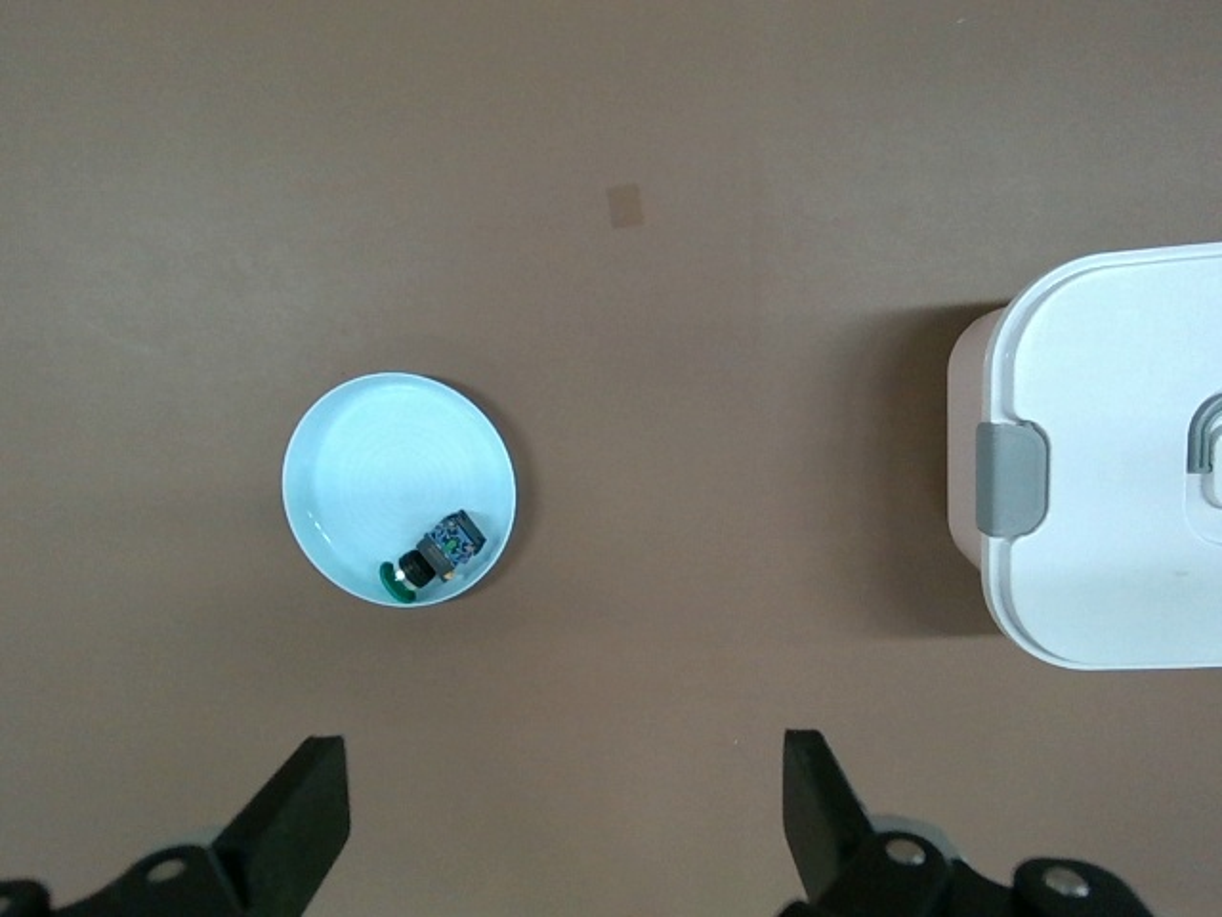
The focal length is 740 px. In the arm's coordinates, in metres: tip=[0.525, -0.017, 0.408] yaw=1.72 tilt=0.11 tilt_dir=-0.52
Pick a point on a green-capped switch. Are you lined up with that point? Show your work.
Green-capped switch: pixel (438, 556)
Spot straight below the gripper: (640, 453)
Offset right in the image ~ -0.155 m
Offset up in the image ~ -0.073 m
Image right, in the arm's axes = (cos(yaw), sin(yaw)) = (cos(1.72), sin(1.72)) = (-0.149, 0.989)
Image up, in the arm's axes = (-sin(yaw), cos(yaw)) = (-0.989, -0.149)
Move = offset right * image right + offset up * image up = -0.155 * (-0.149, 0.989) + (-0.073) * (-0.989, -0.149) = (0.095, -0.142) m
Target = tip + move = (0.525, -0.017) + (0.095, -0.142) = (0.620, -0.159) m
Distance to move = sqrt(0.095**2 + (-0.142)**2) = 0.171 m
Lined up (within 0.02 m)? 0.171 >= 0.02, so no
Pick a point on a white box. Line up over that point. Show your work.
White box: pixel (1119, 478)
Spot straight below the gripper: (640, 453)
Offset right in the image ~ 0.272 m
Offset up in the image ~ 0.007 m (measured parallel to the ground, though from here the point appears below the landing spot)
Image right, in the arm's axes = (cos(yaw), sin(yaw)) = (cos(1.72), sin(1.72)) = (-0.149, 0.989)
Image up, in the arm's axes = (-sin(yaw), cos(yaw)) = (-0.989, -0.149)
Move = offset right * image right + offset up * image up = 0.272 * (-0.149, 0.989) + 0.007 * (-0.989, -0.149) = (-0.047, 0.268) m
Target = tip + move = (0.525, -0.017) + (-0.047, 0.268) = (0.478, 0.251) m
Distance to move = sqrt((-0.047)**2 + 0.268**2) = 0.272 m
Lined up already (within 0.02 m)? 0.272 >= 0.02, so no
